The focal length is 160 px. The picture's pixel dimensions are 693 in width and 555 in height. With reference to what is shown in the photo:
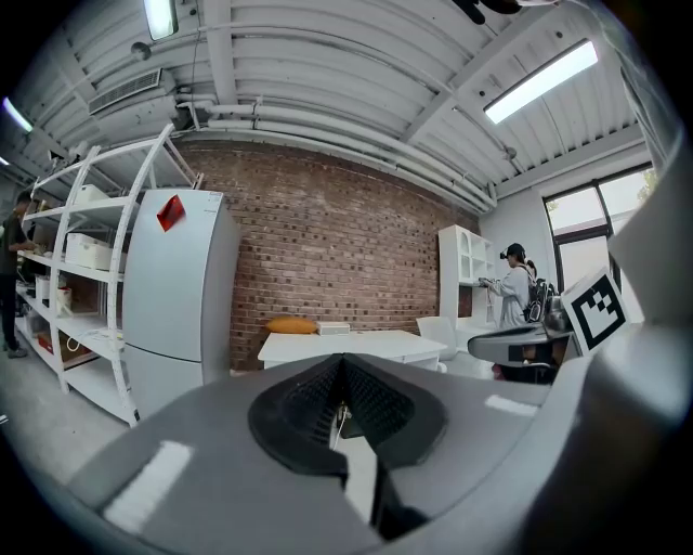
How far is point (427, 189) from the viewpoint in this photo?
2.082 metres

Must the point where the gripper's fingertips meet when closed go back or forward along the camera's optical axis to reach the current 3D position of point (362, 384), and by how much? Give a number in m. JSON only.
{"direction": "back", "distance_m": 0.026}

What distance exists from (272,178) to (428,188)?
81.21 inches

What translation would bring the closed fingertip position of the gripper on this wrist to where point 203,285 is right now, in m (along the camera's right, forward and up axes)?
(-0.665, 0.513, 0.010)

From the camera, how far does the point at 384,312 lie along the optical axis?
162.4 cm

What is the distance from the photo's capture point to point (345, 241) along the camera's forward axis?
1548 mm

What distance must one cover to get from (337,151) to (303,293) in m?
1.582

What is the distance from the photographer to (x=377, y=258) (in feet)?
5.412

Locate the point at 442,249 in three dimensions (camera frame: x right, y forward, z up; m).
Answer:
(1.251, 1.887, 0.337)

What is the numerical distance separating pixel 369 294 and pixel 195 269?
137.4cm

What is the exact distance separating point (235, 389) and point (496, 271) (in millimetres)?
3199

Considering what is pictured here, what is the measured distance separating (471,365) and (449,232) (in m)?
1.521

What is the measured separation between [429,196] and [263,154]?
7.180 ft

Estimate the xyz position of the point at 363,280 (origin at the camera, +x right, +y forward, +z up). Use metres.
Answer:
(0.185, 1.572, -0.038)

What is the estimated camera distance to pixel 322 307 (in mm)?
1413

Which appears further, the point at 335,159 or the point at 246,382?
the point at 335,159

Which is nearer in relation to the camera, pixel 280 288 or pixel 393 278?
pixel 280 288

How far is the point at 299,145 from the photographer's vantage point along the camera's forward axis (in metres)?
1.457

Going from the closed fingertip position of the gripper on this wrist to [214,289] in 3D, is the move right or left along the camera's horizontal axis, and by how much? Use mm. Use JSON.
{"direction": "left", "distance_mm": 730}

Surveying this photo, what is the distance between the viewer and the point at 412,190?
196.4 centimetres

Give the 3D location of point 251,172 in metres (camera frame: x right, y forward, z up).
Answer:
(-0.884, 1.292, 0.992)

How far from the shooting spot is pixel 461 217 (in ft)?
7.700

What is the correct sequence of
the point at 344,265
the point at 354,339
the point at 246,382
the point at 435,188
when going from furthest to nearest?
the point at 435,188
the point at 344,265
the point at 354,339
the point at 246,382

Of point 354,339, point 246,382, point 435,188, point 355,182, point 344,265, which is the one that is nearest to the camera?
point 246,382

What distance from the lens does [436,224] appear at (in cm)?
205.7

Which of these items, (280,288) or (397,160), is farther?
(397,160)

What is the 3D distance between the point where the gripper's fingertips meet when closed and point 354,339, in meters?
1.162
